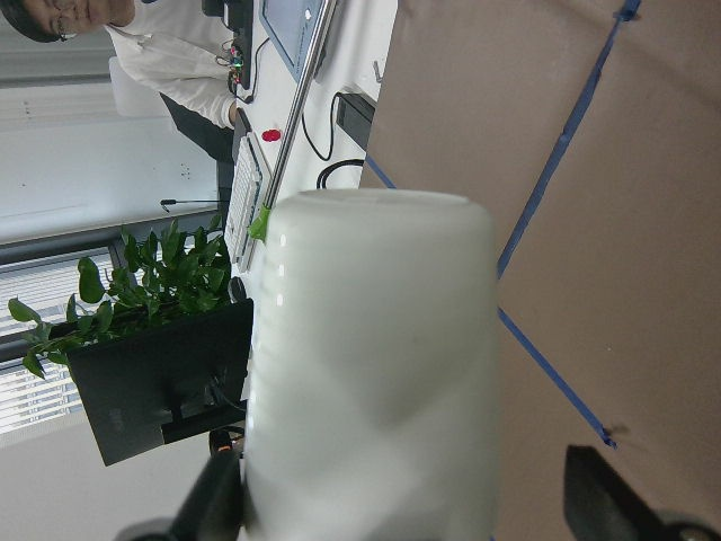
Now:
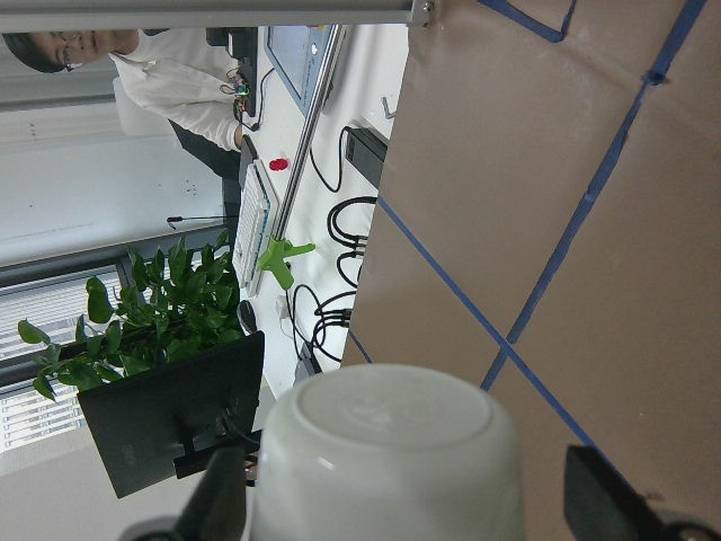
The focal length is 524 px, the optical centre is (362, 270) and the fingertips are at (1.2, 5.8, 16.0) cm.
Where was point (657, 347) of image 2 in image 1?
[625, 283]
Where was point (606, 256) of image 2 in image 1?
[579, 196]
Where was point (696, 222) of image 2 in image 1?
[662, 155]
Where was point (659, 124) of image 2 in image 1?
[630, 60]
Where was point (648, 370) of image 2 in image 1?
[617, 306]
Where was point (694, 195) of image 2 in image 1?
[660, 128]
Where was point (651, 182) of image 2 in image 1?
[622, 118]
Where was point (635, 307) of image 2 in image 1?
[606, 245]
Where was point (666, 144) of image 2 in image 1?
[636, 80]
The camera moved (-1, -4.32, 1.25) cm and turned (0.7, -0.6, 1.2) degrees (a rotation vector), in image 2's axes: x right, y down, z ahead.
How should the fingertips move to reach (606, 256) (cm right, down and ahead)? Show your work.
In image 1: (579, 196)
Lens distortion: small
Corrected for the turn = (579, 196) rotated by (-0.7, 0.6, -1.2) degrees = (584, 198)
Shift in y = 198 − 256 = -58 px
Pixels from centre = 198 − 270 = -72 px
Depth = (focal length × move down − pixels from centre × move ahead) ÷ shift = (524 × (-4.32) − (-72) × 1.25) ÷ (-58) = (-2263.68 − (-90)) ÷ (-58) = -2173.68 ÷ (-58) = 37.5 cm
Right of the camera = (x − centre x) × depth ÷ focal length = (606 − 362) × 37.5 ÷ 524 = 17.5 cm
Down from the camera = (y − centre y) × depth ÷ focal length = (256 − 270) × 37.5 ÷ 524 = -1.0 cm
From the fingertips = (right, down, depth) − fingertips = (17.5, -1.0, 37.5) − (1.2, 5.8, 16.0) = (16.3, -6.8, 21.5) cm
Between the fingers? no
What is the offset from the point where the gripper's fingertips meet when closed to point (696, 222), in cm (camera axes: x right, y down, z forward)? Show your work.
In image 1: (662, 155)
Lens distortion: small
Corrected for the turn = (662, 155) rotated by (-0.7, 0.6, -1.2) degrees = (666, 155)
Shift in y = 155 − 222 = -67 px
Pixels from centre = 155 − 270 = -115 px
Depth = (focal length × move down − pixels from centre × move ahead) ÷ shift = (524 × (-4.32) − (-115) × 1.25) ÷ (-67) = (-2263.68 − (-143.75)) ÷ (-67) = -2119.93 ÷ (-67) = 31.6 cm
Right of the camera = (x − centre x) × depth ÷ focal length = (696 − 362) × 31.6 ÷ 524 = 20.1 cm
Down from the camera = (y − centre y) × depth ÷ focal length = (222 − 270) × 31.6 ÷ 524 = -2.9 cm
From the fingertips = (right, down, depth) − fingertips = (20.1, -2.9, 31.6) − (1.2, 5.8, 16.0) = (18.9, -8.7, 15.6) cm
Between the fingers? no
